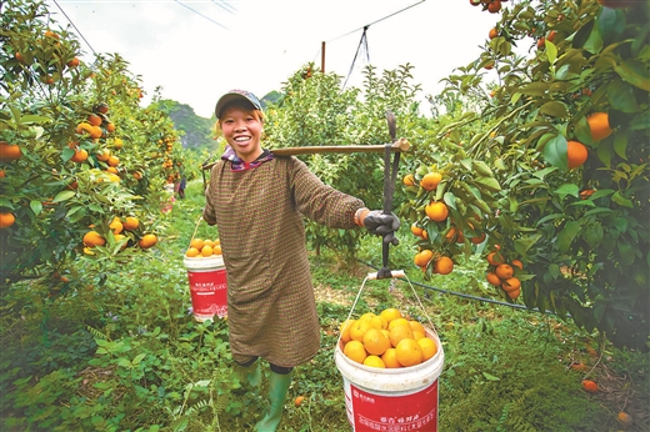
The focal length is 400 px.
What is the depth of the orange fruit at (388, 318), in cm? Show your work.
Opposite edges: (382, 326), (402, 314)
Real span: about 9.7 cm
Span in the image = sqrt((402 - 382)^2 + (326 - 314)^2) = 23 px
Depth = focal length * real span / span in the image = 400 * 9.7 / 23 = 168.7 cm
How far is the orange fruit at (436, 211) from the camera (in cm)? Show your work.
Opposite edges: (424, 211), (448, 211)
Real span: about 8.5 cm
Span in the image = 448 - 424 = 24 px
Depth = focal length * real span / span in the image = 400 * 8.5 / 24 = 141.7 cm
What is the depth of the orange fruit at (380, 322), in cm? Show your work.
Opposite edges: (370, 322), (388, 322)
Real span: about 7.3 cm
Span in the image = 388 - 370 = 18 px
Depth = focal length * real span / span in the image = 400 * 7.3 / 18 = 162.2 cm
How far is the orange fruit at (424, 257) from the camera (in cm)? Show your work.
Opposite edges: (414, 257), (432, 257)
Real span: about 7.6 cm
Span in the image = 432 - 414 = 18 px
Depth = focal length * real span / span in the image = 400 * 7.6 / 18 = 168.9 cm
